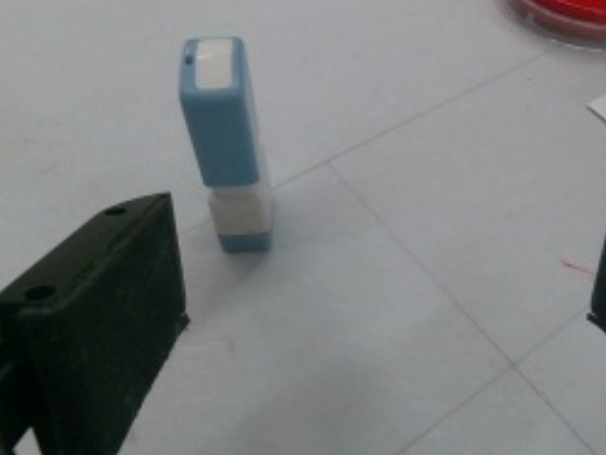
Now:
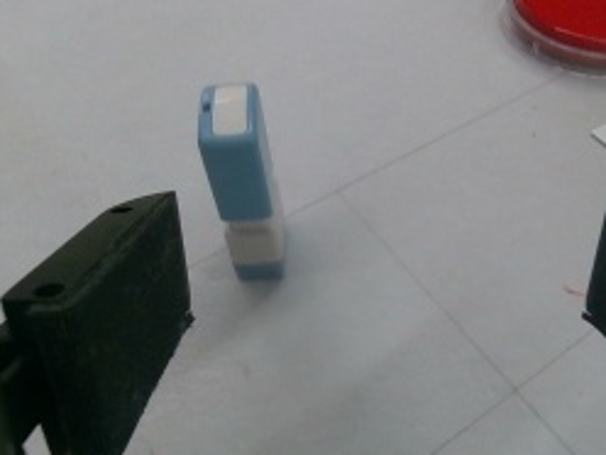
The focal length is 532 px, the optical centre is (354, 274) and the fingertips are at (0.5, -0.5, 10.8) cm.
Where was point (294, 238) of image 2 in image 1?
[282, 209]
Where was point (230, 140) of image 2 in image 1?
[215, 95]
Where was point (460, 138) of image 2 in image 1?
[453, 109]
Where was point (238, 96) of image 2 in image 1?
[223, 51]
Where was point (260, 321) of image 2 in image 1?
[246, 295]
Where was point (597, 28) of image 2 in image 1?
out of view
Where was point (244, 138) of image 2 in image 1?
[229, 93]
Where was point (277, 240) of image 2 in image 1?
[264, 210]
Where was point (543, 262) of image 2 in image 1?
[540, 236]
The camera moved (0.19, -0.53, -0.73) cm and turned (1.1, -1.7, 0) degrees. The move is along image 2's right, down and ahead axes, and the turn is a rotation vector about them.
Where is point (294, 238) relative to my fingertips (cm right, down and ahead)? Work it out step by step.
In image 1: (282, 209)
Lens distortion: small
Without the rotation = (282, 209) rotated by (-1.1, 1.7, 0) degrees = (298, 220)
Disparity in y = 220 − 238 = -18 px
Pixels from centre = 220 − 274 = -54 px
Depth = (focal length × move down − pixels from centre × move ahead) / disparity = (532 × (-0.53) − (-54) × (-0.73)) / (-18) = (-281.96 − 39.42) / (-18) = -321.38 / (-18) = 17.9 cm
Right of the camera = (x − centre x) × depth / focal length = (294 − 354) × 17.9 / 532 = -2.0 cm
Down from the camera = (y − centre y) × depth / focal length = (238 − 274) × 17.9 / 532 = -1.2 cm
Offset = (right, down, depth) − fingertips = (-2.0, -1.2, 17.9) − (0.5, -0.5, 10.8) = (-2.5, -0.7, 7.1) cm
Would closing now pinch that exact spot? no
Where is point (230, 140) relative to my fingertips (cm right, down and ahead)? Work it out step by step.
In image 1: (215, 95)
Lens distortion: small
Without the rotation = (215, 95) rotated by (-1.1, 1.7, 0) degrees = (233, 108)
Disparity in y = 108 − 140 = -32 px
Pixels from centre = 108 − 274 = -166 px
Depth = (focal length × move down − pixels from centre × move ahead) / disparity = (532 × (-0.53) − (-166) × (-0.73)) / (-32) = (-281.96 − 121.18) / (-32) = -403.14 / (-32) = 12.6 cm
Right of the camera = (x − centre x) × depth / focal length = (230 − 354) × 12.6 / 532 = -2.9 cm
Down from the camera = (y − centre y) × depth / focal length = (140 − 274) × 12.6 / 532 = -3.2 cm
Offset = (right, down, depth) − fingertips = (-2.9, -3.2, 12.6) − (0.5, -0.5, 10.8) = (-3.4, -2.7, 1.8) cm
Would closing now pinch that exact spot? no
